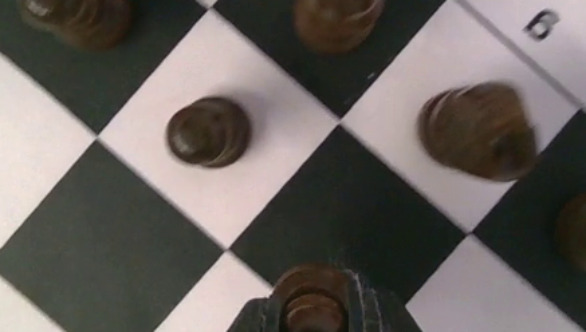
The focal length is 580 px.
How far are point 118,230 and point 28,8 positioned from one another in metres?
0.051

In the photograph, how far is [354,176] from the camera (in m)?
0.125

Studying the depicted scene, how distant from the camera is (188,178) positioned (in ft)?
0.413

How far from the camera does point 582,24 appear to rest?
0.396 ft

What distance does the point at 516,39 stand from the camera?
4.77 inches

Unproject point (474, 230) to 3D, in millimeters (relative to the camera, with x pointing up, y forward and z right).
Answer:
(-14, 125, 39)

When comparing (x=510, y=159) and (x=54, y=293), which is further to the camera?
(x=54, y=293)

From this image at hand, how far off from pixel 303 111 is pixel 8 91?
6.4 centimetres

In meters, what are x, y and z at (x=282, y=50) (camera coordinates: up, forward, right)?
(0.025, 0.123, -0.002)

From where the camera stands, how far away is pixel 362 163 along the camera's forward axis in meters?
0.124

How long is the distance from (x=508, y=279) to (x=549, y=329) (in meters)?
0.014

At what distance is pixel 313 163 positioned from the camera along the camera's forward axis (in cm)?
12.5

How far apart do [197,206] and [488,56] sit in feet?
0.232

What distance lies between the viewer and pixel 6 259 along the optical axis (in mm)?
129

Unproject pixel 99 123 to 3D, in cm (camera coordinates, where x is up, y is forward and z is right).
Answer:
(0.9, 12.5, -4.2)

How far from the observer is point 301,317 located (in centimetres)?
8.3

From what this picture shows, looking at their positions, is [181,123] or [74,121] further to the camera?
[74,121]

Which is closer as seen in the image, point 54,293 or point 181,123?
point 181,123

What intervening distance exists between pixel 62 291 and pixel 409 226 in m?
0.077

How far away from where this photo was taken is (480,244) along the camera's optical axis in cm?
12.5

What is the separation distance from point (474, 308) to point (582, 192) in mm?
35
